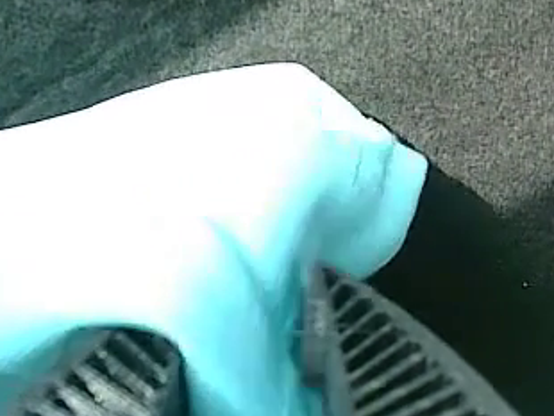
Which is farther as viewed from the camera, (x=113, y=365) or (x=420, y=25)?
(x=420, y=25)

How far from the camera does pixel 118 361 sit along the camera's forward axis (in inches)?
4.27

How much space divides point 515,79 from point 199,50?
111 mm

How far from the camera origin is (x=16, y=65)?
0.287m

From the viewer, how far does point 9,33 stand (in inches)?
11.29

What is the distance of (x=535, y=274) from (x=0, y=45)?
203 mm

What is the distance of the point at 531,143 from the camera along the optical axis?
281 mm

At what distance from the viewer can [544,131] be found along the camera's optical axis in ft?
0.921

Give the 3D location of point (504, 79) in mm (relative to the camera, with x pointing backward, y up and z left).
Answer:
(-281, 45, -80)

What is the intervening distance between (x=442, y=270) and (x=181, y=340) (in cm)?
18.1

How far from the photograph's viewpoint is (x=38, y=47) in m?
0.286

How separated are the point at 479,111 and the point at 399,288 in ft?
0.223

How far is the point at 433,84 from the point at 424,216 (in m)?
0.047

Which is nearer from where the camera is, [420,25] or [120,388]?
[120,388]

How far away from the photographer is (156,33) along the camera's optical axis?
285 mm

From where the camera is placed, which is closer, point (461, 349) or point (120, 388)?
point (120, 388)

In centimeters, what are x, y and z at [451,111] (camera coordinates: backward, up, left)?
(-28.2, 3.4, -6.1)

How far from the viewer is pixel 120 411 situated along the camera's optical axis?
9.8 centimetres

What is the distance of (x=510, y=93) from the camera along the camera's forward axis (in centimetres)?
28.1

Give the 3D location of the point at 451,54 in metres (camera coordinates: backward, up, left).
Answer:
(-0.282, 0.054, -0.061)

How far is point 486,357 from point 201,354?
7.35 inches
